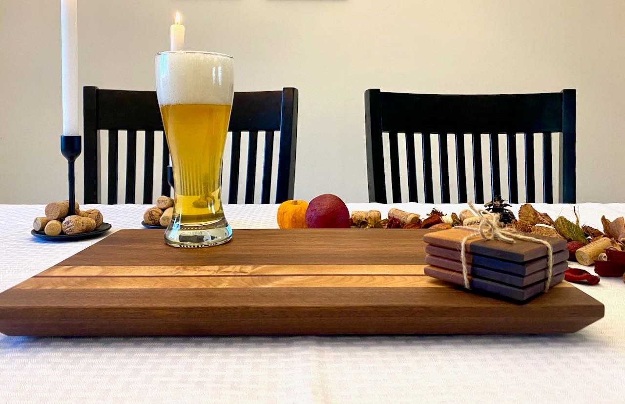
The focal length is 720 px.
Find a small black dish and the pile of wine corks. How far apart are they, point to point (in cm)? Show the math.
Small black dish: pixel (73, 237), depth ≈ 96.8 cm
Pile of wine corks: pixel (66, 221), depth ≈ 98.0 cm
Offset in the image plane ≈ 2.5 cm
Depth offset = 98.0 - 96.8 = 1.2 cm
Straight-line distance = √(offset in the image plane² + depth offset²) = √(2.5² + 1.2²) = 2.8 cm
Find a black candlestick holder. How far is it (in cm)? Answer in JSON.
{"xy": [71, 156], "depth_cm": 99.7}
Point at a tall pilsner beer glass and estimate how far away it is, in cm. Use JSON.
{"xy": [197, 140], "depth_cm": 83.9}
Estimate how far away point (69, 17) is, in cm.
99.9
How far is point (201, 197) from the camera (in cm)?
85.5
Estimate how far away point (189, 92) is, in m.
0.81
